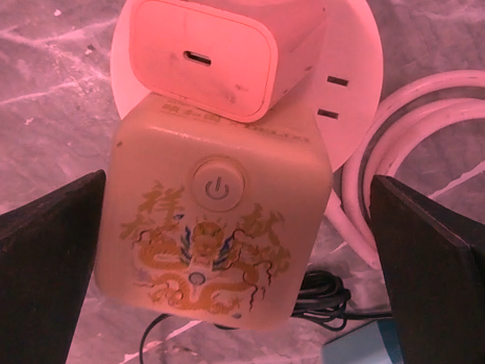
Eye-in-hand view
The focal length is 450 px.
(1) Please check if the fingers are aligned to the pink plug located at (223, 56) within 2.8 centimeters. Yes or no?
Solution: no
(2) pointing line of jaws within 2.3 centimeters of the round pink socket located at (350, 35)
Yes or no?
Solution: no
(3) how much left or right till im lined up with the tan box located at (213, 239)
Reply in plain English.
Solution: Close to 0.5 centimeters left.
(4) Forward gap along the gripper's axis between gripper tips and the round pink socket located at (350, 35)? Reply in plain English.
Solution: Looks like 4.8 centimeters.
